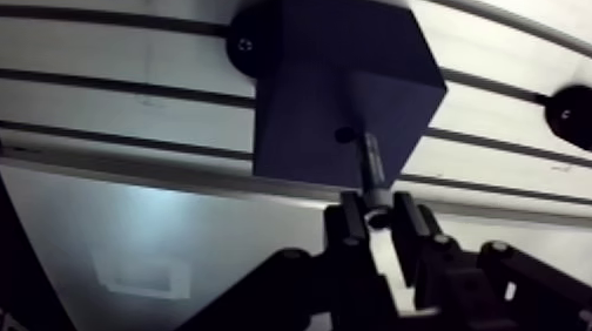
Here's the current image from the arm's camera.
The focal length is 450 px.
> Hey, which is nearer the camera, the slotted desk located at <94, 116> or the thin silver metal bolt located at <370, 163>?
the thin silver metal bolt
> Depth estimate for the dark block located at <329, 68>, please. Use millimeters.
180 millimeters
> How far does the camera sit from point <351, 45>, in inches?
7.6 inches
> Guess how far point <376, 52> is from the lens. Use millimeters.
193 millimeters
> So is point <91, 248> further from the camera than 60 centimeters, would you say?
no
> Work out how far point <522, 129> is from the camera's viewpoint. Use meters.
0.305 meters
